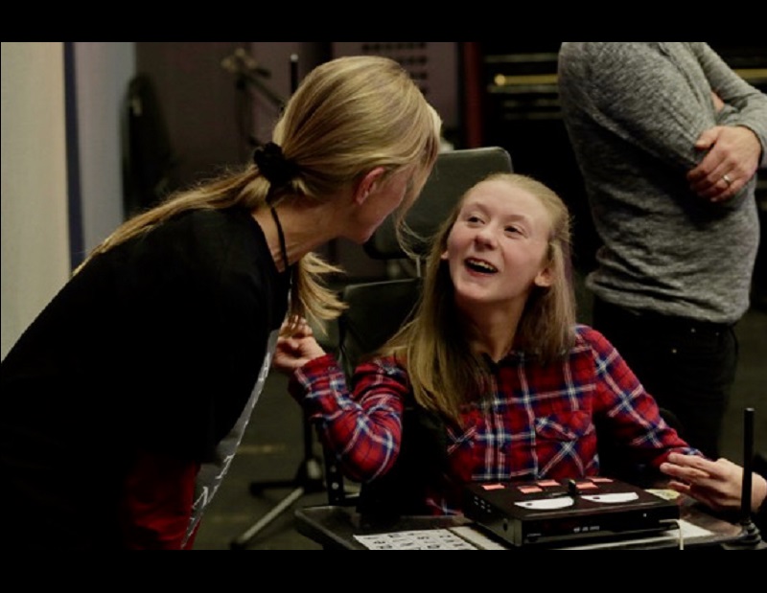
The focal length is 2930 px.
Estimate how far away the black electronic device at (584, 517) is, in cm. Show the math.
Edges: (466, 516), (679, 508)
Actual size ≈ 28.6 cm
Apparent size = √((679 − 466)² + (516 − 508)²) = 213 px
Distance from the camera = focal length × actual size / apparent size = 2930 × 28.6 / 213 = 393.4 cm
